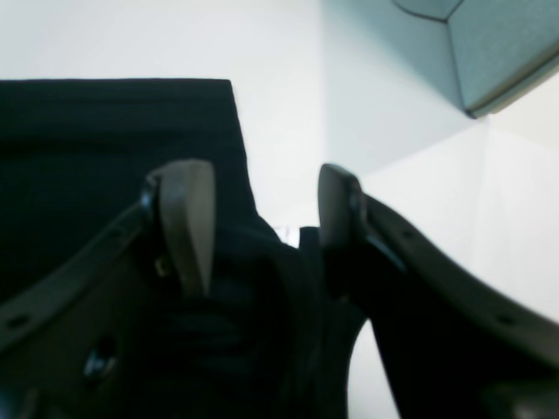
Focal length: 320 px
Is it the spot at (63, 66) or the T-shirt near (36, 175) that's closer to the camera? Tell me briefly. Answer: That's the T-shirt near (36, 175).
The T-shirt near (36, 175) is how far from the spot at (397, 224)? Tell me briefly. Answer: Somewhere around 0.188 meters.
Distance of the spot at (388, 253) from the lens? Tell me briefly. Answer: Somewhere near 0.077 meters.
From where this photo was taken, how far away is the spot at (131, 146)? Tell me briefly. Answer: The depth is 0.191 meters.
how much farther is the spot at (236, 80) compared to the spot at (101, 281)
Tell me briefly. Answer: 0.162 meters behind.
